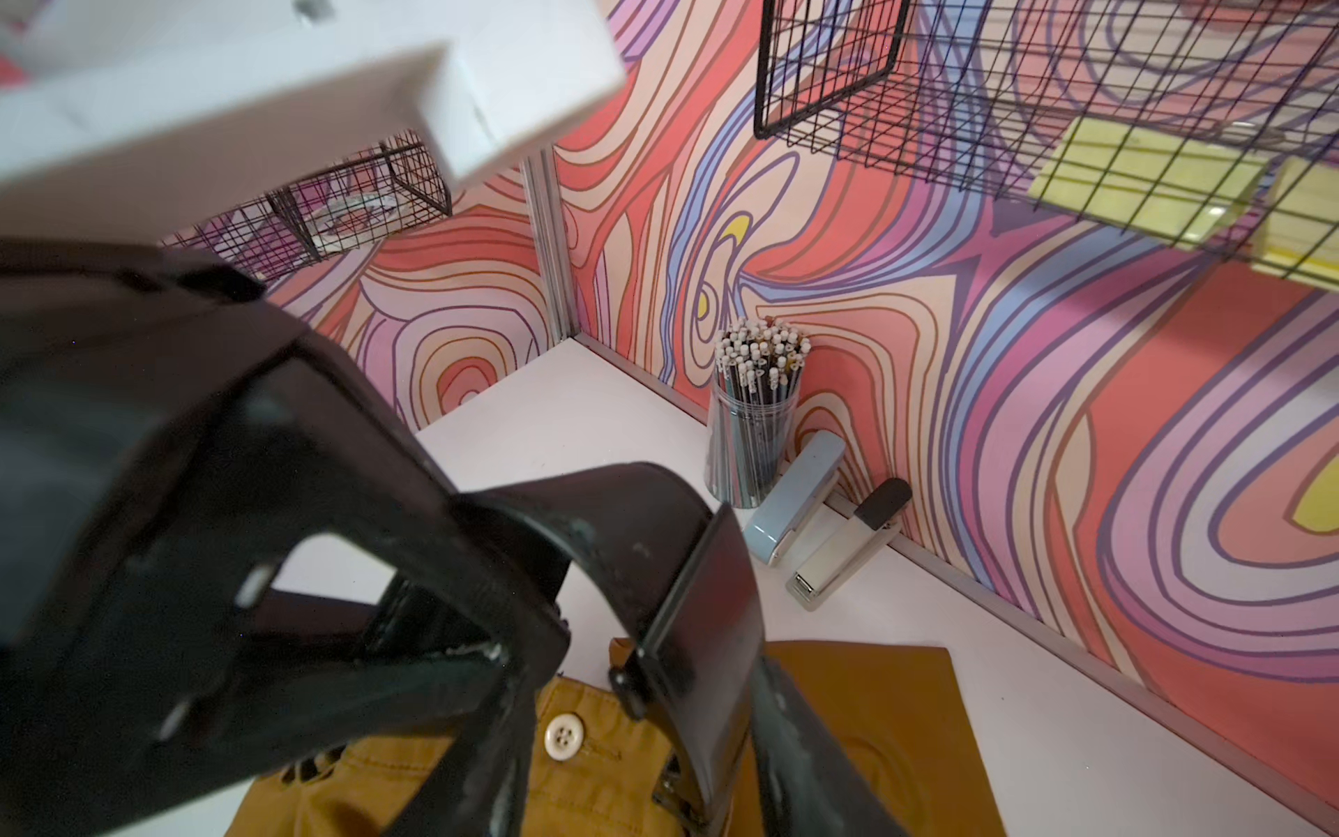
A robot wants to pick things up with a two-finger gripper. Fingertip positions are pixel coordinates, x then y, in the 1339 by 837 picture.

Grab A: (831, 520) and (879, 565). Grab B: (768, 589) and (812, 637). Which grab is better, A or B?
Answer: A

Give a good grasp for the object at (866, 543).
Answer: [[832, 526], [872, 564]]

